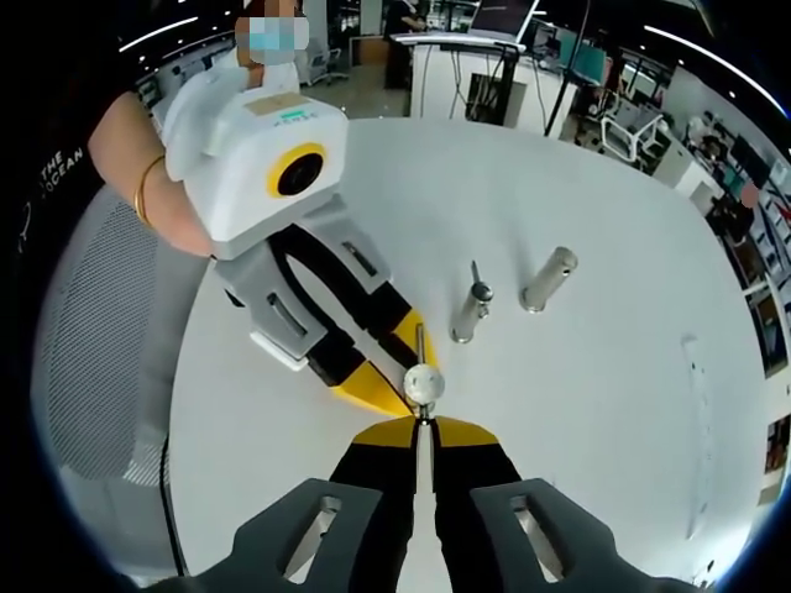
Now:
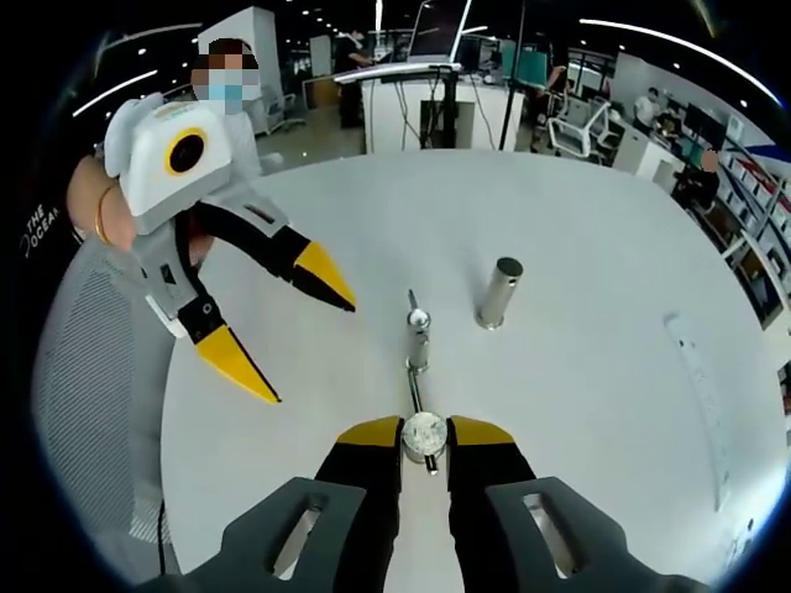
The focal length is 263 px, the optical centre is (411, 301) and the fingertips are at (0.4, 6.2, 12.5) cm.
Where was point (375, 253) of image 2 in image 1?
[424, 217]
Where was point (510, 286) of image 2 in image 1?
[563, 275]
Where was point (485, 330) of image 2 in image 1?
[526, 312]
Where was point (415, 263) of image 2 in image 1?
[464, 233]
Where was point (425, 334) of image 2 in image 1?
[486, 307]
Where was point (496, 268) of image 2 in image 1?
[552, 255]
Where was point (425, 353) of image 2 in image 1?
[473, 325]
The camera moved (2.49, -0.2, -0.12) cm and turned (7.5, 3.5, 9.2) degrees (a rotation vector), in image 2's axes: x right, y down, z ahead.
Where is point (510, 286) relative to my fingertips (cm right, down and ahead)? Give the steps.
In image 1: (563, 275)
Lens distortion: too large to triangulate
Estimated depth ~ 16.8 cm
Right of the camera ~ 6.7 cm
Down from the camera ~ -1.0 cm
Offset = (right, down, depth) - fingertips = (6.7, -1.0, 16.8) - (0.4, 6.2, 12.5) = (6.3, -7.2, 4.3) cm
Is that point where the fingertips would close? no
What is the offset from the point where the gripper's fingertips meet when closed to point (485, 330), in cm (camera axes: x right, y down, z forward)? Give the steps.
In image 1: (526, 312)
Lens distortion: too large to triangulate
Estimated depth ~ 21.1 cm
Right of the camera ~ 6.1 cm
Down from the camera ~ 2.4 cm
Offset = (right, down, depth) - fingertips = (6.1, 2.4, 21.1) - (0.4, 6.2, 12.5) = (5.7, -3.8, 8.6) cm
Is that point where the fingertips would close? no
